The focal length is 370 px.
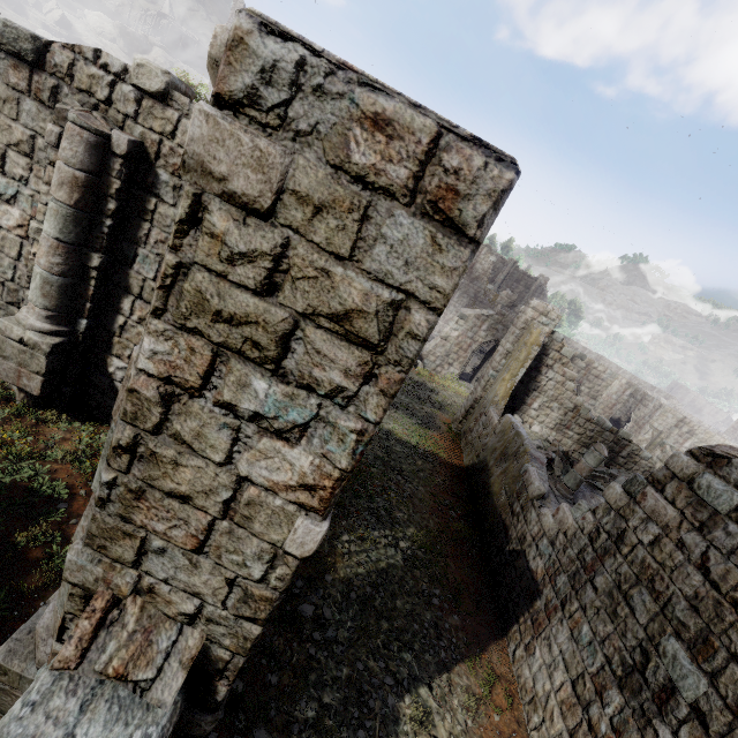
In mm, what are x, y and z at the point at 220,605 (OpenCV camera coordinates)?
(-961, 1536, 2393)

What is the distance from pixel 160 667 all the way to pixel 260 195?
115 inches

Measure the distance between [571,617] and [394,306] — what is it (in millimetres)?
8036

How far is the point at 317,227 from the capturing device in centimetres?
165

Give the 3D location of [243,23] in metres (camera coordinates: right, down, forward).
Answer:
(-0.49, -1.35, 1.44)

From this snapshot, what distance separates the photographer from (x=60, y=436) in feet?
23.6

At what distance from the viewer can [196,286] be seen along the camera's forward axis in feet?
5.81

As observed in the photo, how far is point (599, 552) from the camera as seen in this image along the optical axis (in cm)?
705

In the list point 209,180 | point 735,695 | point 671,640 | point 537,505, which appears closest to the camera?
point 209,180

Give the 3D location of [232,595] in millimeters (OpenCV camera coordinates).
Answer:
(-873, 1448, 2357)

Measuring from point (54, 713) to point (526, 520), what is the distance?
31.8 feet

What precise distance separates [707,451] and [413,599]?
6.16 metres

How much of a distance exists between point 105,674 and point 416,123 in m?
3.54

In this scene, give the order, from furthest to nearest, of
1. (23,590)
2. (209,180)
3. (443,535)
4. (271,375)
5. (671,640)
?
(443,535) > (671,640) > (23,590) > (271,375) > (209,180)

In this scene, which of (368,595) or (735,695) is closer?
(735,695)

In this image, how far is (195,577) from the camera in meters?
2.34

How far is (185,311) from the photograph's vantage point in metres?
1.81

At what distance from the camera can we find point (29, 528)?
550cm

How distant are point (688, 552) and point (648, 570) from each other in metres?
0.72

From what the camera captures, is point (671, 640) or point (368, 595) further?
point (368, 595)

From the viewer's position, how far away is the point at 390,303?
1.72 m

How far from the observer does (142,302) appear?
23.5 ft

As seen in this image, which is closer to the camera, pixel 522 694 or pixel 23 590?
pixel 23 590
